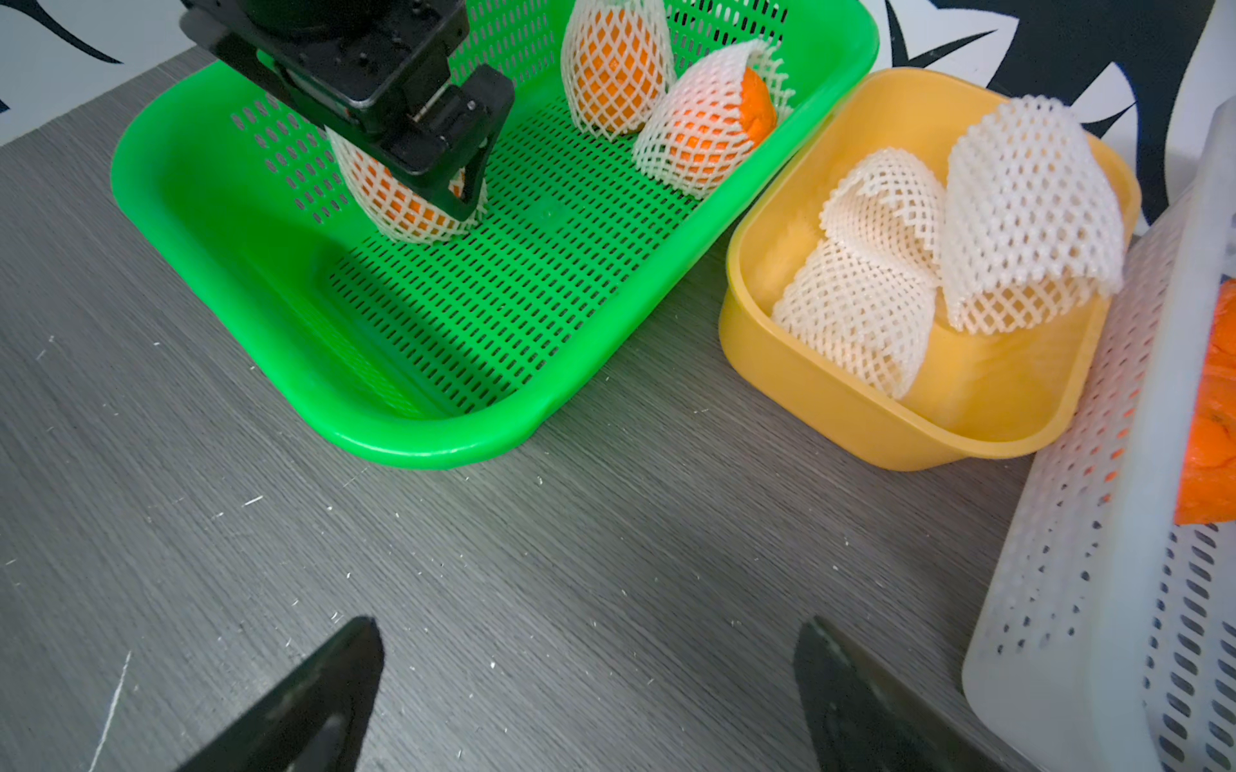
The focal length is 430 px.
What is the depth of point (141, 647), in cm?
20.4
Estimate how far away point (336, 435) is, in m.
0.146
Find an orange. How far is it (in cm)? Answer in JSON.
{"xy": [620, 78], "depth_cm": 30.2}
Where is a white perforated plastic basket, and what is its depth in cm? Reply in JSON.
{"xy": [1101, 655], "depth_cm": 11.3}
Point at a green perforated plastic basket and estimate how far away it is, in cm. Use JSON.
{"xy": [422, 349], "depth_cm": 26.8}
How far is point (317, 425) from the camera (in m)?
0.148
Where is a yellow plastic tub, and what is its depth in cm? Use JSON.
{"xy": [989, 403], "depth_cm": 23.0}
